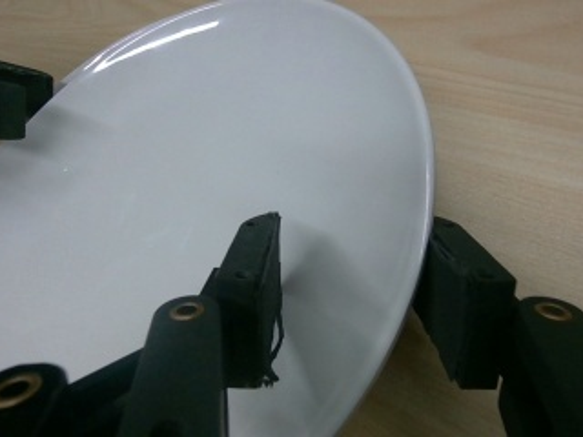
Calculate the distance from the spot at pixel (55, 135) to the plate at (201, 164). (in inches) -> Around 3.3 in
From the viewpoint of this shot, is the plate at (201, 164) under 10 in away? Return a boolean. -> True
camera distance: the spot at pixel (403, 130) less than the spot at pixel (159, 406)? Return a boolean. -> False
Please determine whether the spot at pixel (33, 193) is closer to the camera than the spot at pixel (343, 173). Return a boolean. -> False
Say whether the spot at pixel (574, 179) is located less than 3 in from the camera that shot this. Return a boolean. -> False
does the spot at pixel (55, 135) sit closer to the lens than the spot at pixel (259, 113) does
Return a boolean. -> False
